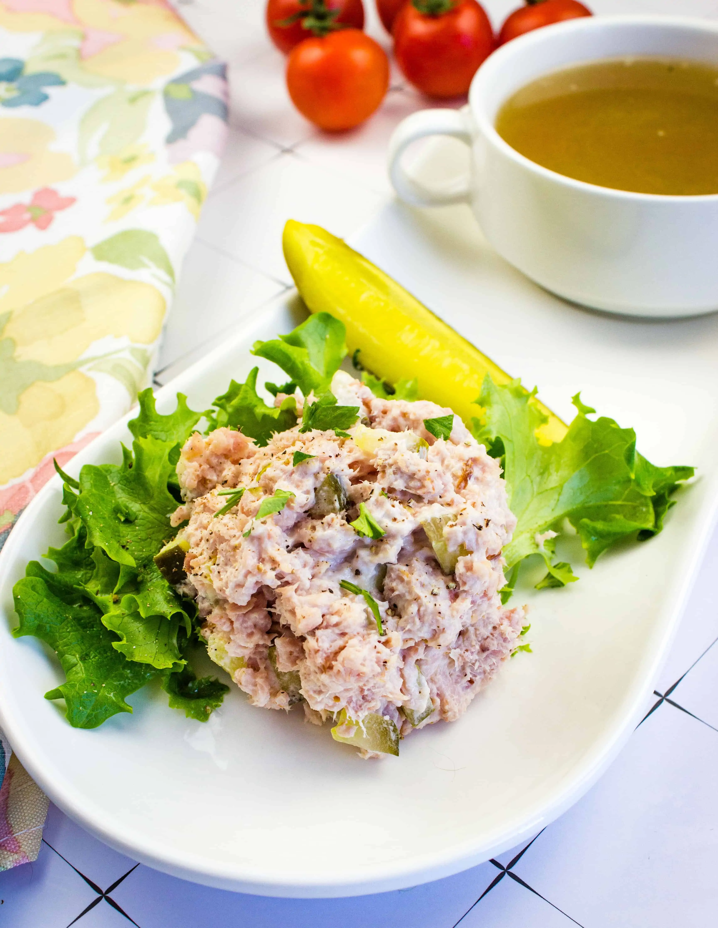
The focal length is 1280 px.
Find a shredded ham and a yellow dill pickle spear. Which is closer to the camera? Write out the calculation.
Shredded ham: at (316, 554), depth ≈ 29.9 cm
Yellow dill pickle spear: at (393, 325), depth ≈ 38.8 cm
Depths: 29.9 < 38.8
Answer: shredded ham
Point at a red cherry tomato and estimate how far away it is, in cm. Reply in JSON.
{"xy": [338, 78], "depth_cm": 51.0}
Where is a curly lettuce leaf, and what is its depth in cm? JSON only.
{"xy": [119, 580], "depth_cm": 31.5}
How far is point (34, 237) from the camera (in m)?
0.46
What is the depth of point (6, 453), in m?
0.38
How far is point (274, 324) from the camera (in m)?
0.39
